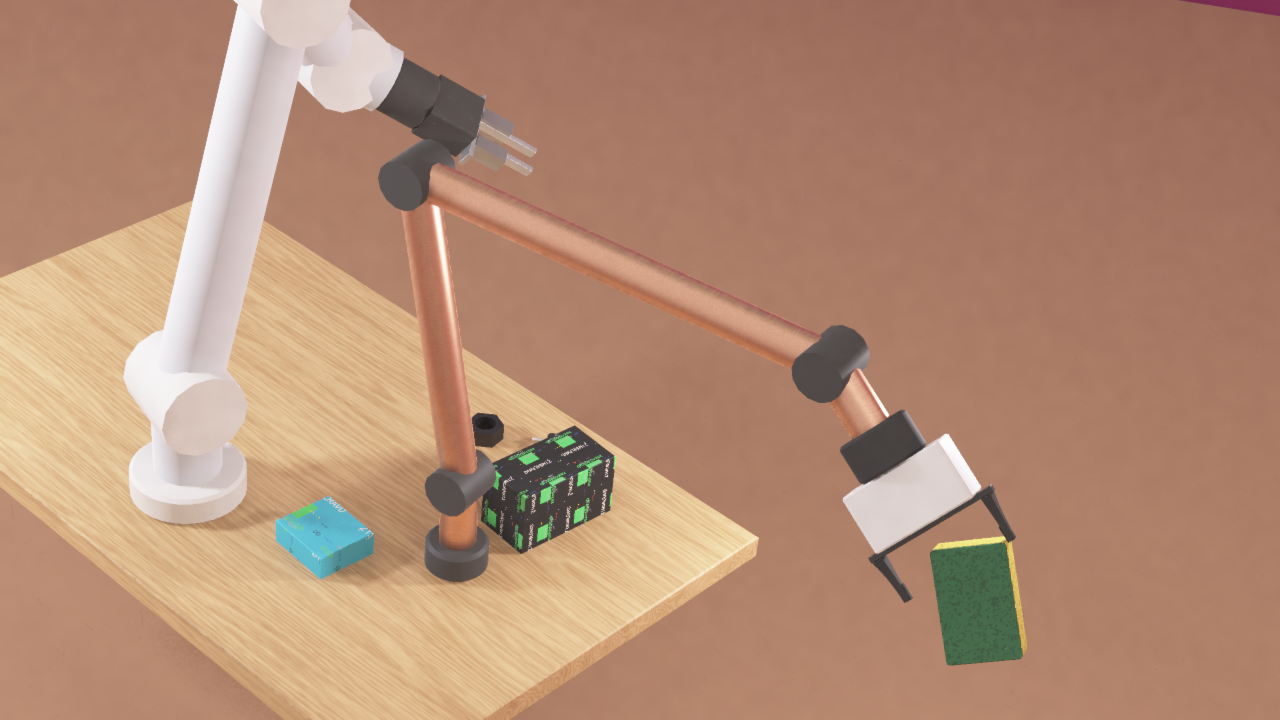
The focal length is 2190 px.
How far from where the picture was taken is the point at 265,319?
272.6 centimetres

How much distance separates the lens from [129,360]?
7.750 ft

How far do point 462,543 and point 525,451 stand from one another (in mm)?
142

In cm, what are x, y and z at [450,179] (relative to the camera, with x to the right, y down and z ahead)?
(-18.3, -17.4, 211.6)

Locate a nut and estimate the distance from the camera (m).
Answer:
(487, 429), 2.579 m

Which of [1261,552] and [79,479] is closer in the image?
[79,479]

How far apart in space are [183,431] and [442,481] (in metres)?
0.28

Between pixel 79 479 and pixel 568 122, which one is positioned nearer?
pixel 79 479

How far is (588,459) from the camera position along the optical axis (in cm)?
242.4

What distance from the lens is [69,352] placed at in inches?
103.65

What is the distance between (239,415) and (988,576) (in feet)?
2.76

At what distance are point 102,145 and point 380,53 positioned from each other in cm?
208.1

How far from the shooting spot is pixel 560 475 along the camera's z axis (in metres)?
2.40

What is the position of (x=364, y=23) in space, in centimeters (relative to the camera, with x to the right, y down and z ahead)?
(-29.2, -35.7, 232.7)

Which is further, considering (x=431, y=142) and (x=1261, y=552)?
(x=1261, y=552)

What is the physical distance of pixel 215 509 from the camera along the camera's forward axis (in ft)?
7.85

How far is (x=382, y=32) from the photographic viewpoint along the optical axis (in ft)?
15.61

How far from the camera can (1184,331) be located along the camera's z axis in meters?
4.07
